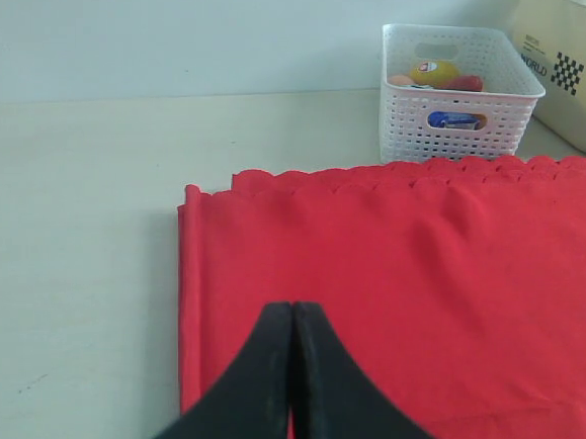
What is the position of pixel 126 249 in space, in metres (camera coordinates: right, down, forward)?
(-0.135, 0.024, 0.405)

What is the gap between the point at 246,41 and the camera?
0.609 metres

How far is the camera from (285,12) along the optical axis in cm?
59.5

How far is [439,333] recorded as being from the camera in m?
0.331

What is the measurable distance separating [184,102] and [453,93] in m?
0.333

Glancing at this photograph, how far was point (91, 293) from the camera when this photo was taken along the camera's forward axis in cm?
36.6

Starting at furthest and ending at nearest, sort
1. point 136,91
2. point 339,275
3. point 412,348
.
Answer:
point 136,91
point 339,275
point 412,348

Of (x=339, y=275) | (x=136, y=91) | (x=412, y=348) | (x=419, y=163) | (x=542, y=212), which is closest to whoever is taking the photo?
(x=412, y=348)

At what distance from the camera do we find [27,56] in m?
0.581

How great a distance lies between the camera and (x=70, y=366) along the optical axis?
0.317 m

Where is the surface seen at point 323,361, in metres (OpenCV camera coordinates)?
(0.005, 0.025, 0.089)

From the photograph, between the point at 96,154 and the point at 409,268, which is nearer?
the point at 409,268

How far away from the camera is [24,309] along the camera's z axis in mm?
354

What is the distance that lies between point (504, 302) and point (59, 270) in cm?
32.9

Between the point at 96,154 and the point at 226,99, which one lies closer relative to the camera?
the point at 96,154

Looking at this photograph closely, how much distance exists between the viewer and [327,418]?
71 mm

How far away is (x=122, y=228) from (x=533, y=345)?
325 millimetres

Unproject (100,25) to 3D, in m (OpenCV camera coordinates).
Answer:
(-0.221, -0.223, 0.572)

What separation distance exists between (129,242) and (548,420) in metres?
0.319

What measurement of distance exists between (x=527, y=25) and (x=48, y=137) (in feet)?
1.811

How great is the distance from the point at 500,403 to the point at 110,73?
1.791ft

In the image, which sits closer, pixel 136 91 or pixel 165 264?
pixel 165 264

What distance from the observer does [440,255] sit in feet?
1.286
